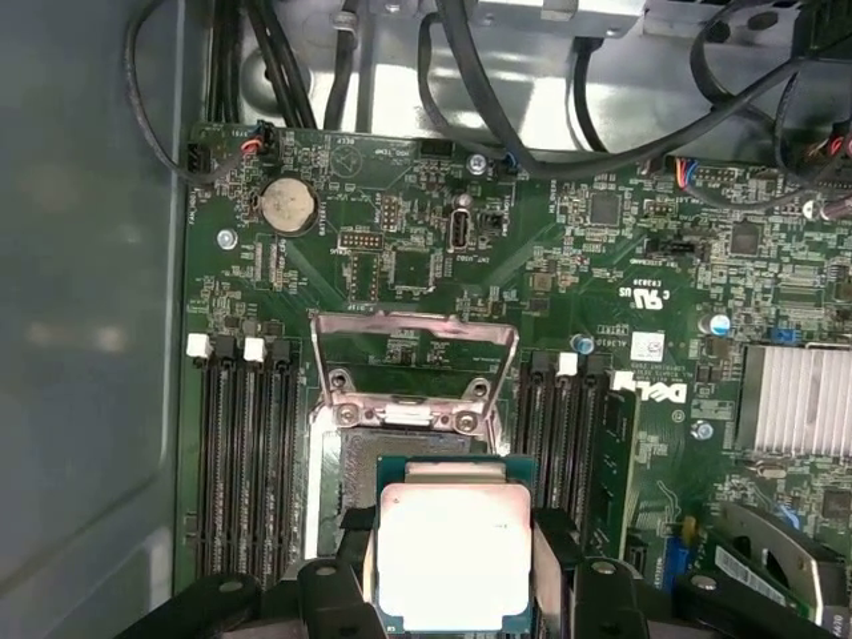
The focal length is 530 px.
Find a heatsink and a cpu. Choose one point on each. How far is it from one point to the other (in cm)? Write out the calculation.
Heatsink: pixel (799, 401), depth ~ 20.4 cm
Cpu: pixel (454, 541), depth ~ 14.4 cm
Gap in the image plane ~ 14.2 cm
Depth gap = 20.4 - 14.4 = 6.0 cm
Total distance = sqrt(gap in the image plane**2 + depth gap**2) = sqrt(14.2**2 + 6.0**2) = 15.4 cm
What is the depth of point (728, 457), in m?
0.218
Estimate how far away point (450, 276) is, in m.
0.210
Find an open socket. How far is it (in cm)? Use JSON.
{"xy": [357, 469], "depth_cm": 21.1}
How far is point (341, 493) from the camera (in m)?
0.213
